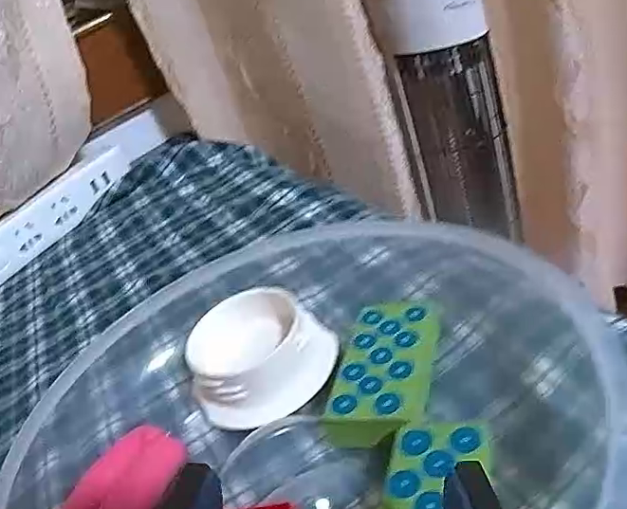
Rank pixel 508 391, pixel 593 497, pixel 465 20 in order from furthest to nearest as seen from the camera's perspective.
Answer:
pixel 465 20 > pixel 508 391 > pixel 593 497

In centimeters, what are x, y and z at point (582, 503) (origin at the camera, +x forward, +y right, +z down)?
(14.3, 7.7, 7.0)

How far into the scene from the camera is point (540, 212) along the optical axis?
88.1cm

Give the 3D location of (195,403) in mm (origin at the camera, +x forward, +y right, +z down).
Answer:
(245, -52, 64)

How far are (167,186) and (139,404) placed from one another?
0.29 m

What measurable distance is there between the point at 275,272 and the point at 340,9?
12.83 inches

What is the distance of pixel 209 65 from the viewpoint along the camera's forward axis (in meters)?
0.59

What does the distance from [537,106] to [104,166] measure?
1.920 ft

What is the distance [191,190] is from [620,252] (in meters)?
0.93

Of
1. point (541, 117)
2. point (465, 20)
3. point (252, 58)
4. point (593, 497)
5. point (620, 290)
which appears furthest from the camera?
point (620, 290)

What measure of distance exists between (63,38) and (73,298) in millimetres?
242

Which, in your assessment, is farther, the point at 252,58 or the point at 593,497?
the point at 252,58

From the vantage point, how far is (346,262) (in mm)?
268

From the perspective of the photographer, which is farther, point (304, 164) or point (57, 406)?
point (304, 164)

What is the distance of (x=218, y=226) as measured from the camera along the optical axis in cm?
38.8

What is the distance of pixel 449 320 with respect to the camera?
0.23 m

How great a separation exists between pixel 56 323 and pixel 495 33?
0.69m

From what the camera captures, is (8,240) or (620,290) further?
(620,290)

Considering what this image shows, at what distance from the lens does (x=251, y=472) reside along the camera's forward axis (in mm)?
201

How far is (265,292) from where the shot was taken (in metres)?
0.25

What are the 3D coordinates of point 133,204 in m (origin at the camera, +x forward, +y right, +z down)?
(0.502, -0.159, -0.047)

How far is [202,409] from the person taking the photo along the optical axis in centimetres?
24.1

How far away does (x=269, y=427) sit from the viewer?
210 mm
